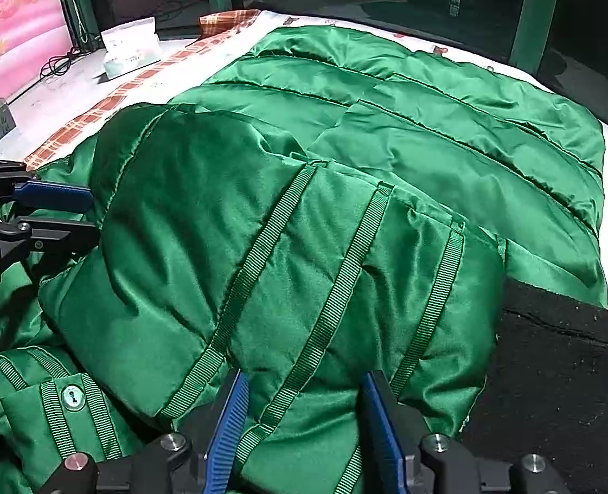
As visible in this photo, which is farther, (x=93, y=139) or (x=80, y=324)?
(x=93, y=139)

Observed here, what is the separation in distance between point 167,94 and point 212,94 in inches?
7.23

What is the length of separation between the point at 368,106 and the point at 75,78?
813 mm

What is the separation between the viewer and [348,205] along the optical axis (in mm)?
115

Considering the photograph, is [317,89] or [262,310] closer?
[262,310]

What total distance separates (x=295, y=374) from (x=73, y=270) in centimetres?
12.4

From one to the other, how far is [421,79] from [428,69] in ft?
0.07

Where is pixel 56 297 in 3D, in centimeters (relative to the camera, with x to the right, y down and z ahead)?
(-12.1, 2.1, 12.9)

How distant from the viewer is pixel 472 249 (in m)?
0.11

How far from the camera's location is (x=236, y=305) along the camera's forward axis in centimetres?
11.0

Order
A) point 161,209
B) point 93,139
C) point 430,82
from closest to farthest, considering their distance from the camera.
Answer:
point 161,209 < point 93,139 < point 430,82

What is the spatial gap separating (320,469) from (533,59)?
61.1cm

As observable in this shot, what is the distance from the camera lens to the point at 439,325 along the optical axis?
0.334ft

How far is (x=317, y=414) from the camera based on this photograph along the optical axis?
0.10 metres

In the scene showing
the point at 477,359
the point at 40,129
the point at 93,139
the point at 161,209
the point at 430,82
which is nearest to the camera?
the point at 477,359

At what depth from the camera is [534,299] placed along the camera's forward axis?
122 mm

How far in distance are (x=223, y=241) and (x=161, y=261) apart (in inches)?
1.08

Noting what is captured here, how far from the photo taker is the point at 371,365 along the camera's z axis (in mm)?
103

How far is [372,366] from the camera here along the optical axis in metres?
0.10

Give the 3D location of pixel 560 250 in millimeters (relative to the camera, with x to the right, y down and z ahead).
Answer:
(161, -3, 165)

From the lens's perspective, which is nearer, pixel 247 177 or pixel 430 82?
pixel 247 177

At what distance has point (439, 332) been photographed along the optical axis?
101mm

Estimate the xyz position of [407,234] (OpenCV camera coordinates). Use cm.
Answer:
(3.5, -0.5, 11.2)
